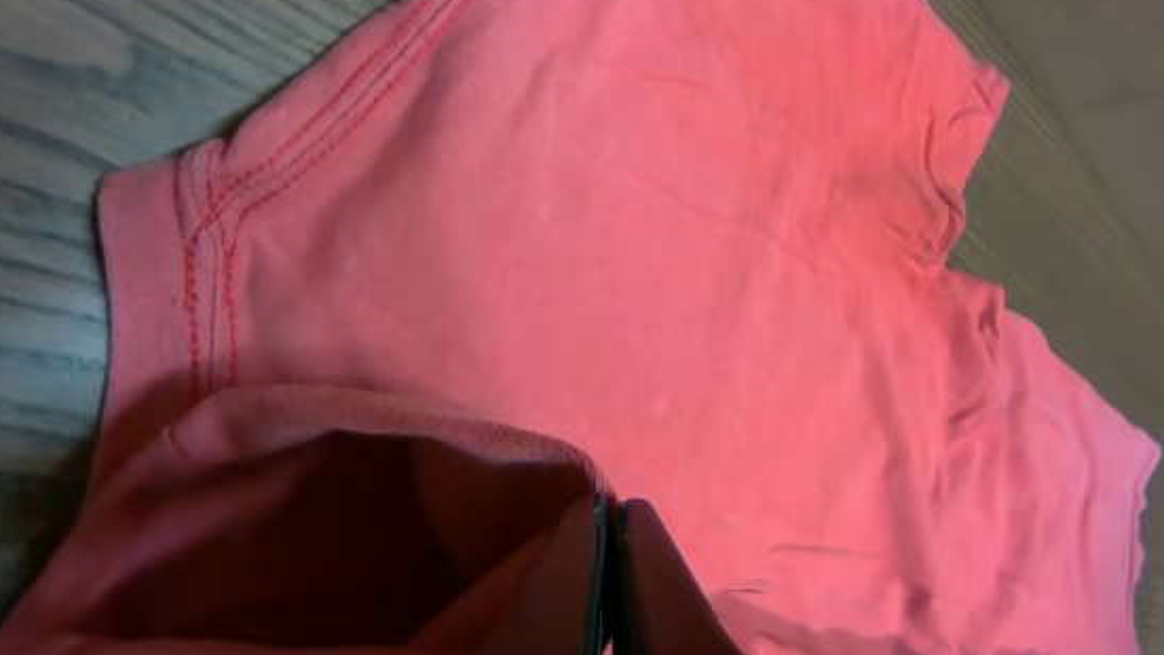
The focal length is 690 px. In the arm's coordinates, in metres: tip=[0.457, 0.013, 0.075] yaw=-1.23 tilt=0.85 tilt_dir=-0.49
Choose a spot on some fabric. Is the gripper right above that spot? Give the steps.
Fabric: at (579, 216)
Where the gripper would land: (410, 457)
Error right in the picture ≈ 0.058 m
Error up in the picture ≈ 0.060 m
Picture right, in the arm's axes = (cos(yaw), sin(yaw)) = (cos(-1.23), sin(-1.23)) = (0.334, -0.942)
Picture up, in the arm's axes = (-sin(yaw), cos(yaw)) = (0.942, 0.334)
Move = error right * picture right + error up * picture up = 0.058 * (0.334, -0.942) + 0.060 * (0.942, 0.334) = (0.076, -0.035) m
Goal = tip + move = (0.457, 0.013) + (0.076, -0.035) = (0.533, -0.022) m
Distance to move = sqrt(0.076^2 + (-0.035)^2) = 0.084 m
Lined up (within 0.02 m)? 0.084 >= 0.02, so no
